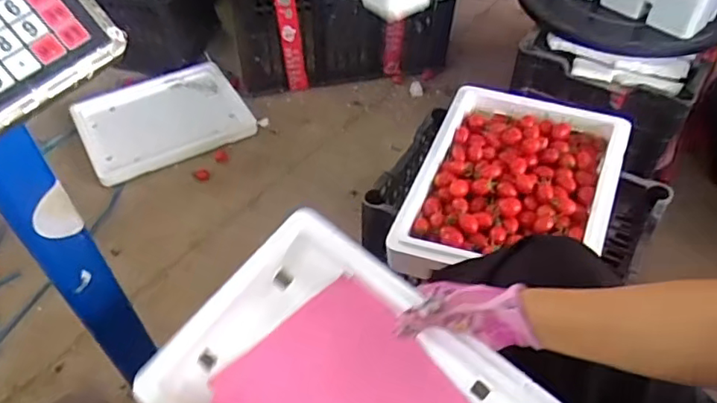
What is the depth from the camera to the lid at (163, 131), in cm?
128.9
